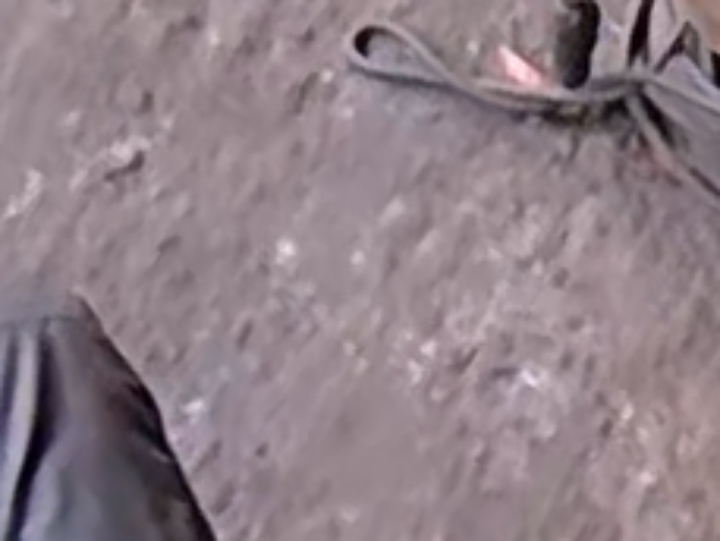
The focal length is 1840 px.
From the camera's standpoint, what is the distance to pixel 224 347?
109.4cm

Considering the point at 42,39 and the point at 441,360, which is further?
the point at 42,39

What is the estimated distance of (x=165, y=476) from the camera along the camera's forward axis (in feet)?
2.064

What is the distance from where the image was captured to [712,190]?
1103mm

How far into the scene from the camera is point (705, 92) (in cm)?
105.6

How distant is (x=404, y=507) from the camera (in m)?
1.055

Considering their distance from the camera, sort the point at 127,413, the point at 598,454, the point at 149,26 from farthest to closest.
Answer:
1. the point at 149,26
2. the point at 598,454
3. the point at 127,413

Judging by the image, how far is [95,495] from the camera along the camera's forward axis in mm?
592

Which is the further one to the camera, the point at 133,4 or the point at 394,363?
the point at 133,4

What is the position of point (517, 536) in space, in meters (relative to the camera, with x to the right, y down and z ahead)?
(0.088, 0.149, 1.035)

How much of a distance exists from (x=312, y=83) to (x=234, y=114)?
0.174 feet

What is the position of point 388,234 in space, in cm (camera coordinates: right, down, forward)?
(1.7, -2.2, 111.7)

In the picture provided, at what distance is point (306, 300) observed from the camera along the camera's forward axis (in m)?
1.105

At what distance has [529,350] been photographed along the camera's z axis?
108.6 cm

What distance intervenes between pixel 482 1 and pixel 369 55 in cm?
8.5

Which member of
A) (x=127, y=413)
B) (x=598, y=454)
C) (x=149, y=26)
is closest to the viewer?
(x=127, y=413)

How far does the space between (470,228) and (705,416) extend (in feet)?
0.604

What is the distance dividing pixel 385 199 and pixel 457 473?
177mm

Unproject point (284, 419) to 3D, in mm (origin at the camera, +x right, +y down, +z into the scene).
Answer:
(-43, 86, 1080)

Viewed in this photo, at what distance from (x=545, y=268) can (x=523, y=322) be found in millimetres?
37

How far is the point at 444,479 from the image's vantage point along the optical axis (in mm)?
1057

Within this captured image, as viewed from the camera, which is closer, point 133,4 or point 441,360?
point 441,360

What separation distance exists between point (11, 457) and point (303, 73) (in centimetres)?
60.8
